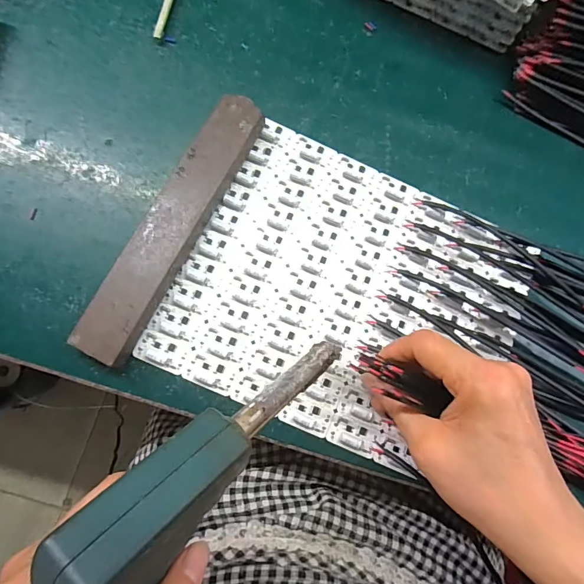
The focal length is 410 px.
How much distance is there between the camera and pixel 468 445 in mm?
207

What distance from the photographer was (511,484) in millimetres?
197

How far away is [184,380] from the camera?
0.28 meters

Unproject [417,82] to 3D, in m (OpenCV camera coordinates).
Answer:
(0.102, -0.171, 0.336)

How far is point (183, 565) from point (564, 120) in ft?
1.36

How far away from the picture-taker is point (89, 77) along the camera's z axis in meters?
0.30

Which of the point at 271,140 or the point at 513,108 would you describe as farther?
the point at 513,108

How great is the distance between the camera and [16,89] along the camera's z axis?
291 millimetres

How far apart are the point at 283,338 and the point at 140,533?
0.520 feet

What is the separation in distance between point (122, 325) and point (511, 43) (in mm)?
377

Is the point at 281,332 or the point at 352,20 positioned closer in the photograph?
the point at 281,332

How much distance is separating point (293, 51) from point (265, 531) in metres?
0.36

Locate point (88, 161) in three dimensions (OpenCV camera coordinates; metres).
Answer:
(-0.144, -0.092, 0.292)

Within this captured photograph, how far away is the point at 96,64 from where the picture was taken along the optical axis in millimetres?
303

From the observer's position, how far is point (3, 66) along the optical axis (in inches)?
11.55

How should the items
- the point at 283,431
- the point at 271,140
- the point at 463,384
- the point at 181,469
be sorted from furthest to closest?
the point at 271,140 → the point at 283,431 → the point at 463,384 → the point at 181,469

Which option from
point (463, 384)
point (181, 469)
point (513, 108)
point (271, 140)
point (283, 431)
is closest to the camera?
point (181, 469)

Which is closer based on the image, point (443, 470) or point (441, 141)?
point (443, 470)

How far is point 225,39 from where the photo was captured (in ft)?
1.05

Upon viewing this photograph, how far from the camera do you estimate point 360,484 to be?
330 millimetres

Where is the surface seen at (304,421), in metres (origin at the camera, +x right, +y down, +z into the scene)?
(0.008, 0.086, 0.273)

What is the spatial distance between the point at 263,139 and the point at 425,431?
0.747 feet

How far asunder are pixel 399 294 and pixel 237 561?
0.710ft
